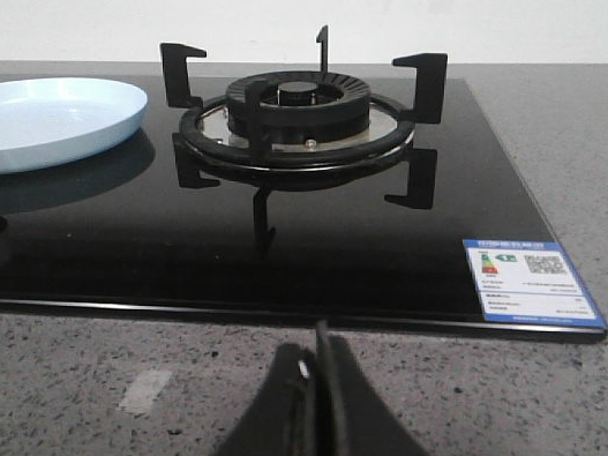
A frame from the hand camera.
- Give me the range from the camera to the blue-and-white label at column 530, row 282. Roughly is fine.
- Roughly 10 inches.
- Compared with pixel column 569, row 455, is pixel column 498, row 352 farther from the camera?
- yep
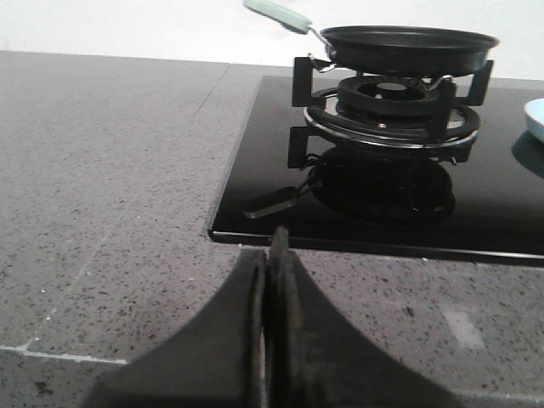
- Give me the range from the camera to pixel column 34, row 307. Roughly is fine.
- Roughly 8 inches.
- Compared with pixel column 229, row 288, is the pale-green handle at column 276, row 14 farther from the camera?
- yep
